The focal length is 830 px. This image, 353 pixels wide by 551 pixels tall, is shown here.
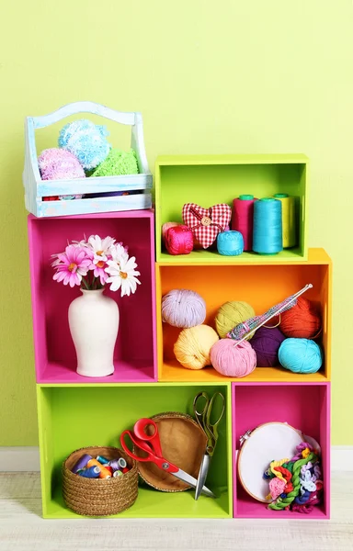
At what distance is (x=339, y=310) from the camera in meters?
2.84

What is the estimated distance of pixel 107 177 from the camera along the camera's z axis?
245 cm

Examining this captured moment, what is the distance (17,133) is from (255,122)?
0.78m

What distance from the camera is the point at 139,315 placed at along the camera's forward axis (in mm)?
2787

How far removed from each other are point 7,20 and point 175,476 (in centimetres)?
158

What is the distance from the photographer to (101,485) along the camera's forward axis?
8.55 ft

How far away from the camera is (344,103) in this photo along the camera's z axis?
2689 mm

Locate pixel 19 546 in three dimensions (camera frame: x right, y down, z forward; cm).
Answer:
(-47, 82, 251)

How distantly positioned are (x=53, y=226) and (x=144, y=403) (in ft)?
2.24

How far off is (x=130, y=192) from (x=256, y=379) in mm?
699

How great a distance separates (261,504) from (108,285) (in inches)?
34.6

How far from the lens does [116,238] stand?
2.74 meters

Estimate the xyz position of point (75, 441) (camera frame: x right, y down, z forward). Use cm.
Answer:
(-35, 57, 288)

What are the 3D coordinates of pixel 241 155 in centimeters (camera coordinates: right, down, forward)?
(20, -38, 263)

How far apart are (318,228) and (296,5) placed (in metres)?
0.72

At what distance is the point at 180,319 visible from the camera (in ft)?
8.68

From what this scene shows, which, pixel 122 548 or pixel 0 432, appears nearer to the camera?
pixel 122 548

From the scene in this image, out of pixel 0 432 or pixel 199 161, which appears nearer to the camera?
pixel 199 161

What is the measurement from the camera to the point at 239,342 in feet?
8.52

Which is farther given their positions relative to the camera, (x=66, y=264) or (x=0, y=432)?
(x=0, y=432)

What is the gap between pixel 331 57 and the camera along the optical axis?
267 cm
